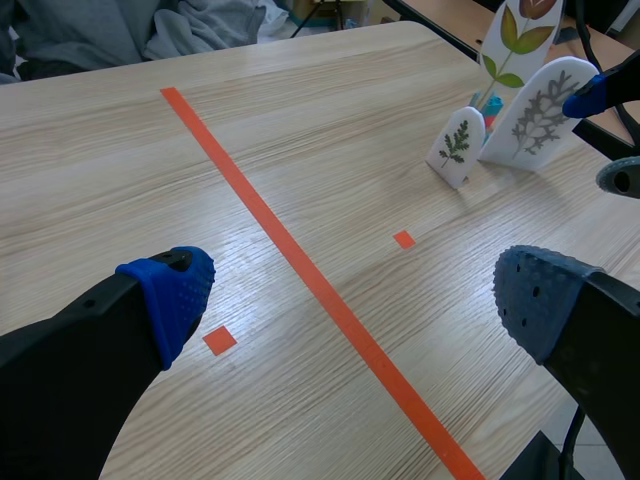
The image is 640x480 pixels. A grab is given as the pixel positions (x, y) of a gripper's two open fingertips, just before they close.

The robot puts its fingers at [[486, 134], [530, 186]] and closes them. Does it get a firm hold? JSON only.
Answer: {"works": false, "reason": "misses"}

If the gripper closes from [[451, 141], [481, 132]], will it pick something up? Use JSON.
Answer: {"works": true}

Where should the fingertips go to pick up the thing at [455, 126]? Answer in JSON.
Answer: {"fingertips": [[445, 111], [487, 160]]}

